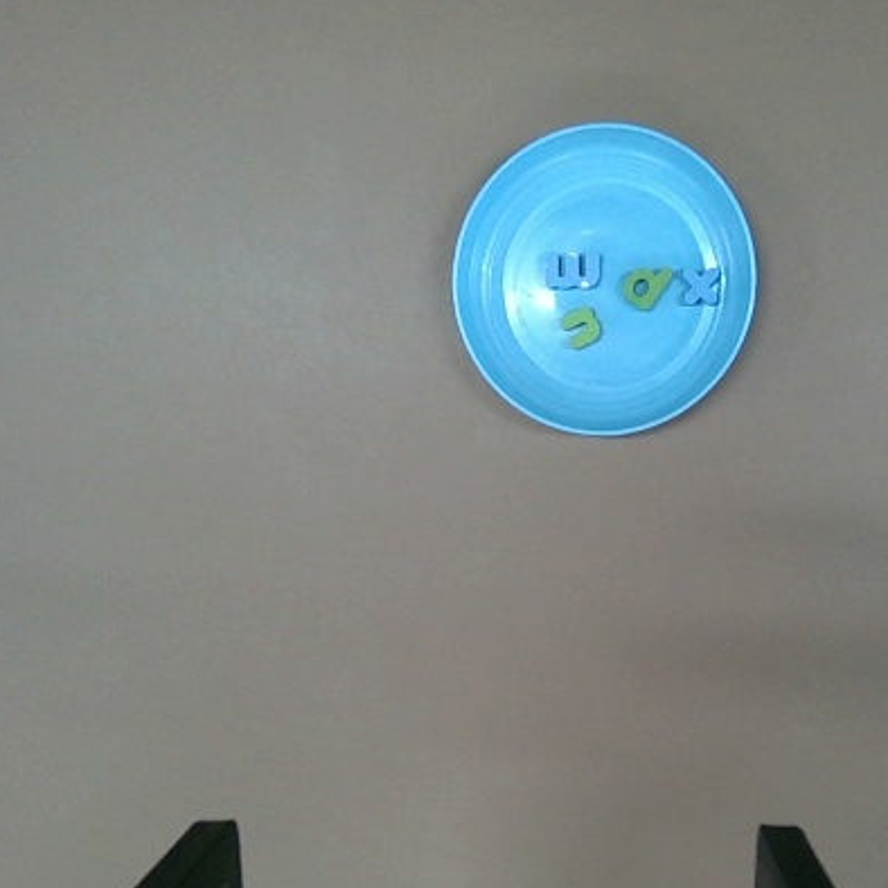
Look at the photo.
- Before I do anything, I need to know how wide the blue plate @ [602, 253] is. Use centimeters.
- It's about 19.9 centimetres across.
